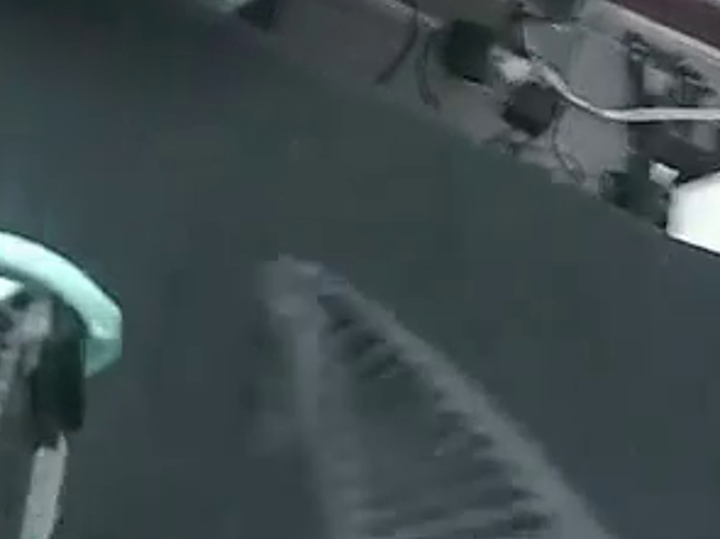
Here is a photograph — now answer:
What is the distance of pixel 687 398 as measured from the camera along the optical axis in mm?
395

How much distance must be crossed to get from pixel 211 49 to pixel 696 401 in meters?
0.215

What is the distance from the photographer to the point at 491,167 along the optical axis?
0.429 metres

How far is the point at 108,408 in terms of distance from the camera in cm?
33.4

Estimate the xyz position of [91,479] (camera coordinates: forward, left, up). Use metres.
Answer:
(0.321, 0.078, -0.061)

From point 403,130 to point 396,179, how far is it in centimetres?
2.5

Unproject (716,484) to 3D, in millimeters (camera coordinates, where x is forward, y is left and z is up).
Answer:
(379, -112, -67)

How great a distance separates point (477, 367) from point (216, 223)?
100mm

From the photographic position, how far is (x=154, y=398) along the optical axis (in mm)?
340

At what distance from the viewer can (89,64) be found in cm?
40.2

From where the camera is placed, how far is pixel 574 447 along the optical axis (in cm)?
37.3

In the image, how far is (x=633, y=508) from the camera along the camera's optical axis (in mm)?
367

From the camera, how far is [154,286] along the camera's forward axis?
36.1cm

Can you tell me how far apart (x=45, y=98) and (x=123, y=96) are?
0.029m

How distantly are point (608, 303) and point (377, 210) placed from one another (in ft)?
0.286

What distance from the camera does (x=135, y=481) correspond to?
0.325 metres

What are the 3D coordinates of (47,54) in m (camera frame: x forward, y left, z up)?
(0.400, 0.117, 0.080)

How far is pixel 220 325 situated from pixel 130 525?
0.072m
